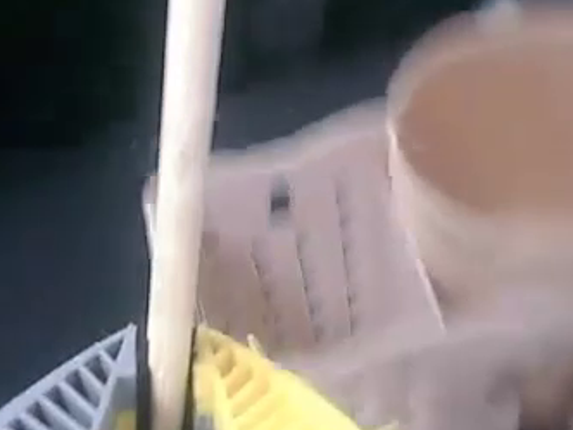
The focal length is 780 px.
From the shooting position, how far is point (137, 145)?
52.2 centimetres

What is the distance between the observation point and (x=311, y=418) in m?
0.103

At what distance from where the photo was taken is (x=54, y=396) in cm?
10.5

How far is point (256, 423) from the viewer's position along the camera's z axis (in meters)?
0.102

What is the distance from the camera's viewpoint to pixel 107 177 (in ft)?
1.656

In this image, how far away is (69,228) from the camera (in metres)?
0.478

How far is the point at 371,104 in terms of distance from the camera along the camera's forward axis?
1.680ft
